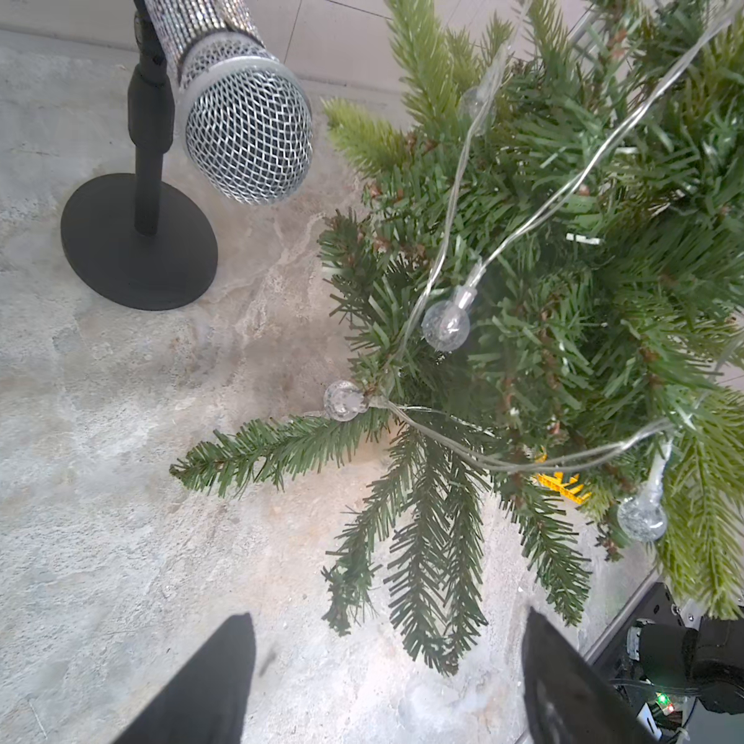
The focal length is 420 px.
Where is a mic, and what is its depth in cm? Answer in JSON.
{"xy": [243, 112], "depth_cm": 14.9}
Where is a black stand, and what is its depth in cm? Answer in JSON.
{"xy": [136, 234], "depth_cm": 33.6}
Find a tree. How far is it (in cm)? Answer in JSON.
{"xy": [611, 301], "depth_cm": 16.1}
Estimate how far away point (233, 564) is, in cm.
31.6
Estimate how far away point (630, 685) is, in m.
0.476
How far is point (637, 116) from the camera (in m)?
0.146
